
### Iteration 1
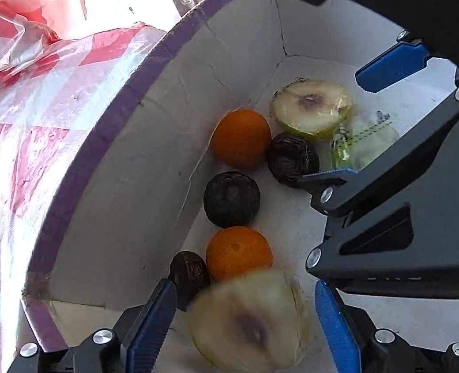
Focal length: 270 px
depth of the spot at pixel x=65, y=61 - 18.9 cm.
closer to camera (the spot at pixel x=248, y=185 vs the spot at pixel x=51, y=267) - The spot at pixel x=51, y=267.

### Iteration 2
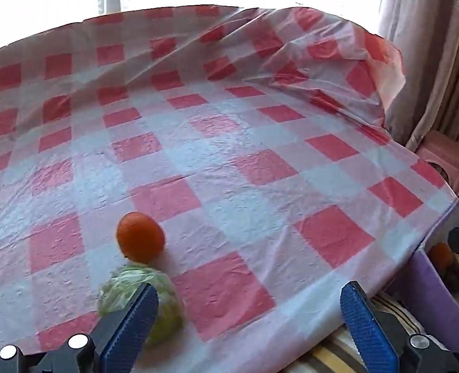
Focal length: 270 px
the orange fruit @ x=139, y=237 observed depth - 17.7 cm.
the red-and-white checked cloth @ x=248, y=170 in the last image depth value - 28.9 cm.
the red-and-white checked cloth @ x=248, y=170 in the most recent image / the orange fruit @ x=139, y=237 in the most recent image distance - 14.8 cm.
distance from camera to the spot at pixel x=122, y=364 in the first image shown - 6.2 cm.
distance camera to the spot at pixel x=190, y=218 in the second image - 23.2 cm.
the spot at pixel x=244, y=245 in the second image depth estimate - 21.1 cm.
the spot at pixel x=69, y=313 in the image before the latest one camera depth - 10.1 cm.
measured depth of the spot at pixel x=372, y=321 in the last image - 7.6 cm.
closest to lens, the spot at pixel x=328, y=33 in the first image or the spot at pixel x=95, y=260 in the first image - The spot at pixel x=95, y=260 in the first image.
